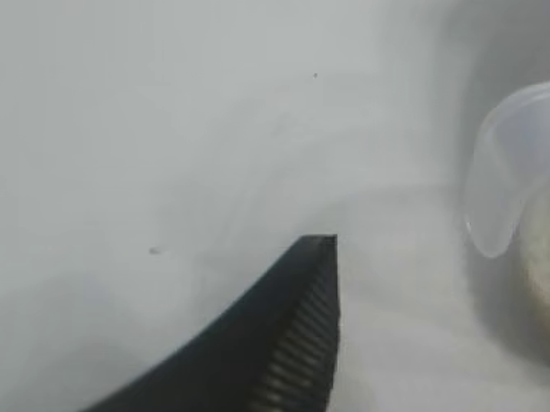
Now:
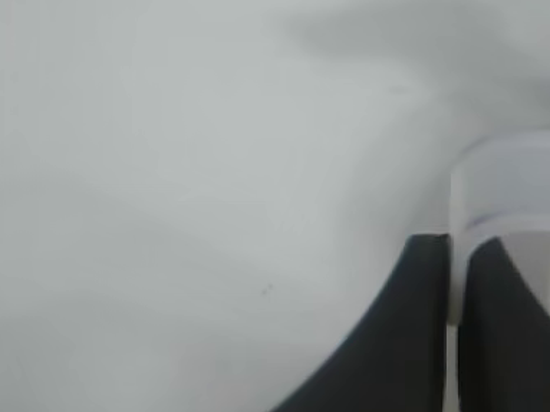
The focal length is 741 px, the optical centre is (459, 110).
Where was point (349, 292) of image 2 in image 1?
[395, 77]
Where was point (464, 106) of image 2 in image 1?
out of view
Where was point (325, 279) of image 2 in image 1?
[371, 67]
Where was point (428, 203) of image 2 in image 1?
[471, 3]
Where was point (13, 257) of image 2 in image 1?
[79, 54]
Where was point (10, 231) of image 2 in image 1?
[74, 34]
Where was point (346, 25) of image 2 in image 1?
out of view
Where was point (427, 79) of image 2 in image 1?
out of view
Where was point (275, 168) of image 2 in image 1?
out of view
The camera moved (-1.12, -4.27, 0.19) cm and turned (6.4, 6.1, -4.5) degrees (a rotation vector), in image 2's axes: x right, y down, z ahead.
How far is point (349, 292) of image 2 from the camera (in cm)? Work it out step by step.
In image 1: (395, 77)
Lens distortion: small
Without the rotation = (395, 77) rotated by (-6.4, -6.1, 4.5) degrees = (314, 152)
Shift in y = 152 - 292 = -140 px
Pixels from centre = 152 - 110 = 42 px
Depth = (focal length · move down - pixels from centre · move ahead) / shift = (741 · (-4.27) - 42 · 0.19) / (-140) = (-3164.07 - 7.98) / (-140) = -3172.05 / (-140) = 22.7 cm
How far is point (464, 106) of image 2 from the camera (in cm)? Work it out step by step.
In image 1: out of view, so can't triangulate
Estimated depth ≈ 31.5 cm
